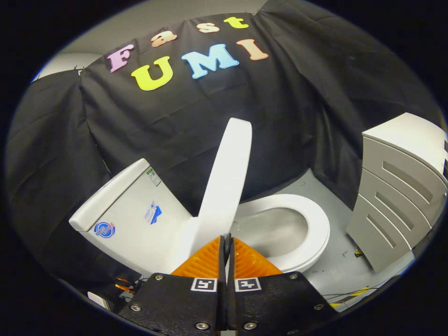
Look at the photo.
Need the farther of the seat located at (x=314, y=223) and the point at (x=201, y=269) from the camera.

The seat located at (x=314, y=223)

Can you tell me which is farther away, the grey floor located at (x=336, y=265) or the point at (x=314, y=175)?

The point at (x=314, y=175)

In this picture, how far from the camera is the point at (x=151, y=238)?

Around 0.335 m

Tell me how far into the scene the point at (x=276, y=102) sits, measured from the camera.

Around 1.011 m

